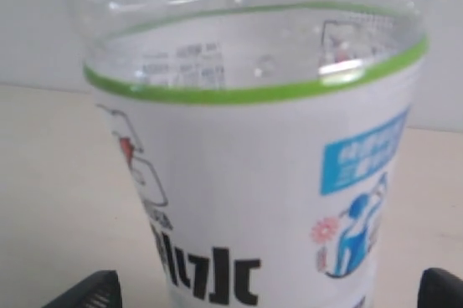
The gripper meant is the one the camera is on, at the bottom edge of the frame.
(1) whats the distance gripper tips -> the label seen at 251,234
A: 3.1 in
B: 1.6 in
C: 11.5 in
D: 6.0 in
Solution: B: 1.6 in
